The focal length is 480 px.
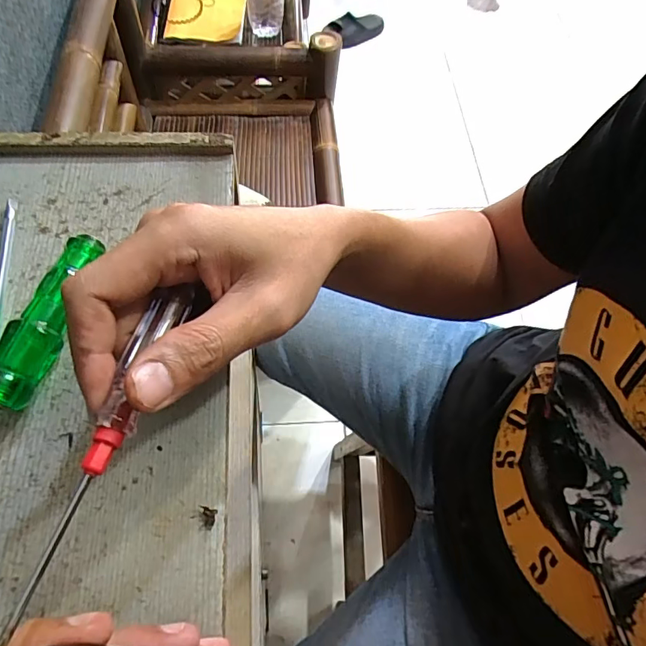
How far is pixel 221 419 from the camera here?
24.1cm

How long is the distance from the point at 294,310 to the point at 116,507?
12.2 cm

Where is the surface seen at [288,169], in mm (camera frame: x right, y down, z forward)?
(-78, -348, 1048)

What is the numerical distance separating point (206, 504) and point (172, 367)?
8.4 cm

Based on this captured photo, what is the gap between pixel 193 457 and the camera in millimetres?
234

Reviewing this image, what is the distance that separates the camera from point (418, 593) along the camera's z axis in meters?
0.510

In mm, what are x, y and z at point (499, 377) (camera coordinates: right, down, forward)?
(178, 53, 505)

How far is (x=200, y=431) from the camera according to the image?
23.7 cm

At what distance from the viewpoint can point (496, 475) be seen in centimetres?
42.6

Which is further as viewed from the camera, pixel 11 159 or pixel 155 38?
pixel 155 38

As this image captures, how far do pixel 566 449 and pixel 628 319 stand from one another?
13.0cm

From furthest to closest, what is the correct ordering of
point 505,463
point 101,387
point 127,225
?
point 505,463 > point 127,225 > point 101,387

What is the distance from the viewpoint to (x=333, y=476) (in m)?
1.108

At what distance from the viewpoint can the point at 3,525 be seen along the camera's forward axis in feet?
0.702

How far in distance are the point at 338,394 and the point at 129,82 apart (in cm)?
77.6

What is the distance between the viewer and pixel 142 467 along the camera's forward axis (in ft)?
0.751

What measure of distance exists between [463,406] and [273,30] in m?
1.110

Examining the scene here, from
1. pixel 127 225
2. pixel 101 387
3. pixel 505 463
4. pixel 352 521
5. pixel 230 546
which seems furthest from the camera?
pixel 352 521

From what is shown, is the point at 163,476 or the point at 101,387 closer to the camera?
the point at 101,387

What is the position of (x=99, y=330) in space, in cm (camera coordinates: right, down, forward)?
(-8.3, 0.2, 17.4)

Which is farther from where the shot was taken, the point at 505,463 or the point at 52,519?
the point at 505,463

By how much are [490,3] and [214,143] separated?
6.786 feet

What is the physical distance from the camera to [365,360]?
601mm
